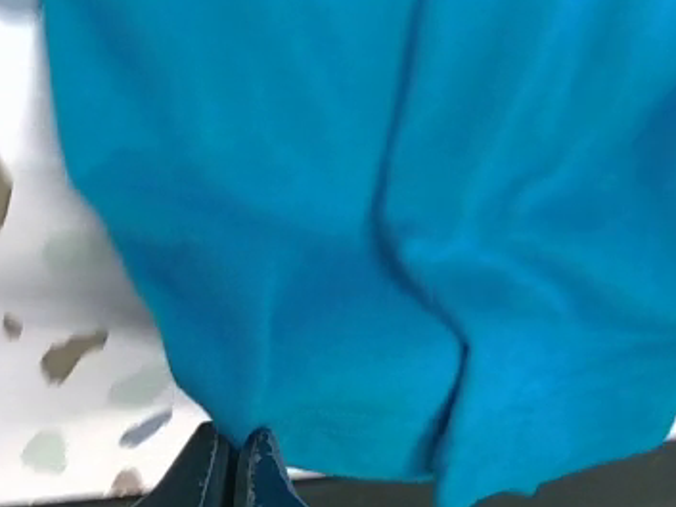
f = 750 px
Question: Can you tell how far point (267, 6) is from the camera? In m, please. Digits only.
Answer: 0.171

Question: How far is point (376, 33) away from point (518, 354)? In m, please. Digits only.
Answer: 0.094

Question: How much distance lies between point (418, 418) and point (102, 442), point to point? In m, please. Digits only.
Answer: 0.088

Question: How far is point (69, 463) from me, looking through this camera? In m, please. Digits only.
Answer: 0.198

